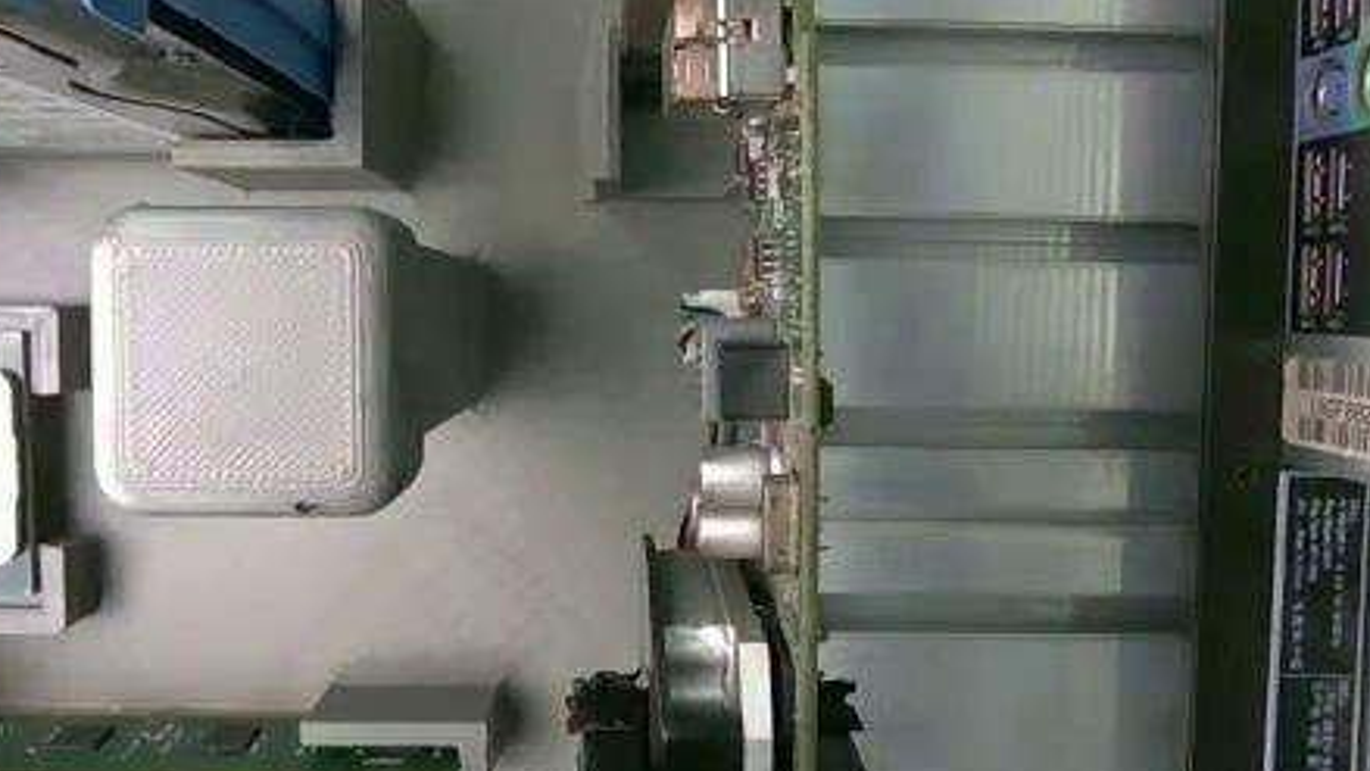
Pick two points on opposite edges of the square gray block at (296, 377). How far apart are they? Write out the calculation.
True size: about 2.8 cm
Edge pixels: (296, 207), (296, 513)
Size in the image = 513 - 207 = 306 px
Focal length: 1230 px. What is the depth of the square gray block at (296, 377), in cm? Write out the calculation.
Distance = focal length * true size / size in the image = 1230 * 2.8 / 306 = 11.3 cm
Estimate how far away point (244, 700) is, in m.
0.255
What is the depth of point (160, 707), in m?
0.255
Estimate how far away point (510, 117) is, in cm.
25.0
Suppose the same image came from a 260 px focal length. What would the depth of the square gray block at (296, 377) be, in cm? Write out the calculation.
Distance = focal length * true size / size in the image = 260 * 2.8 / 306 = 2.4 cm
